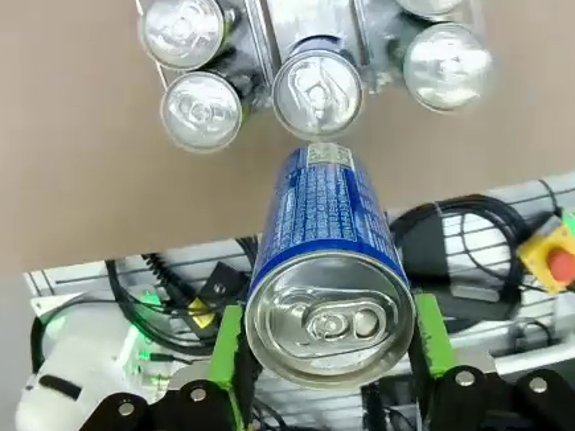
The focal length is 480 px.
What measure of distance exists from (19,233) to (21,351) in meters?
1.433

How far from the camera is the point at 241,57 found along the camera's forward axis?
374 mm

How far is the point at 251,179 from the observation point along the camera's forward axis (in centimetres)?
44.6

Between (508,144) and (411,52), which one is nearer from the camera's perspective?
(411,52)

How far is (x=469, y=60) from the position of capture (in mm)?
246

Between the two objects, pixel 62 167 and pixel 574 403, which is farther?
pixel 62 167

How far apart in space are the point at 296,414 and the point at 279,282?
727 millimetres

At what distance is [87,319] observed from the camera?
0.683 metres

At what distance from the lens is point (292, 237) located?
151 millimetres

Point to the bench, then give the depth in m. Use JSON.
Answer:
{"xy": [4, 72], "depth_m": 0.412}

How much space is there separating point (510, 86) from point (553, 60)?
0.160ft

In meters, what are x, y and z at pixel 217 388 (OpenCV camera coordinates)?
(-0.018, 0.044, 0.115)

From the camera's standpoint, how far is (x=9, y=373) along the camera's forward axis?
166.4cm

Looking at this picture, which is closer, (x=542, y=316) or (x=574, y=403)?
(x=574, y=403)

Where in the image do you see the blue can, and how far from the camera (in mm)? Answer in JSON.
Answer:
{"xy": [328, 225], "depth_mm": 154}

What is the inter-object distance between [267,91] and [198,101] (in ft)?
0.361

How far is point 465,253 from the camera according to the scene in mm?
629

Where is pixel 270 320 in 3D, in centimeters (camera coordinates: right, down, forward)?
(-0.5, 3.1, 14.0)

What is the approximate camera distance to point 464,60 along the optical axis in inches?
9.70
